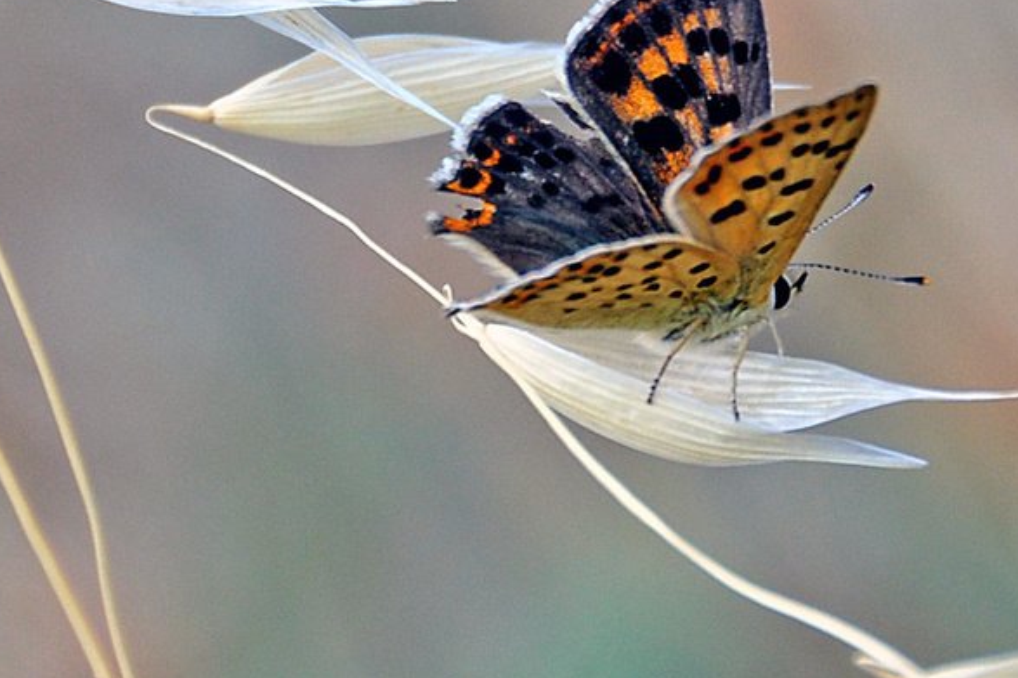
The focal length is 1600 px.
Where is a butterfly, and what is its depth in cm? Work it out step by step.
Location: (654, 167)
Edges: (503, 318), (765, 42)
Size in pixels = √((765 - 503)² + (318 - 42)²) = 381 px
Physical size ≈ 1.8 cm
Depth = focal length · physical size / size in pixels = 1600 · 1.8 / 381 = 7.6 cm
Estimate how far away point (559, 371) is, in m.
0.08
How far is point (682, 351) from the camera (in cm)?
8.0
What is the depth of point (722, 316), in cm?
7.9
